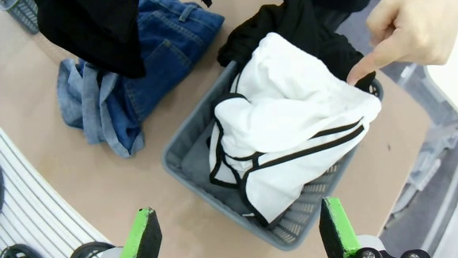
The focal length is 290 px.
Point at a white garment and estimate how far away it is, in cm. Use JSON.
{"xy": [289, 119], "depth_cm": 37.9}
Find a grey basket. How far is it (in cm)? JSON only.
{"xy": [191, 167], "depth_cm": 48.3}
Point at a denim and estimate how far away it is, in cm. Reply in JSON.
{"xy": [106, 104], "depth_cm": 41.6}
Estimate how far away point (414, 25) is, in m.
0.21
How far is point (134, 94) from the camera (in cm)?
44.7
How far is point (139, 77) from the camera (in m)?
0.44
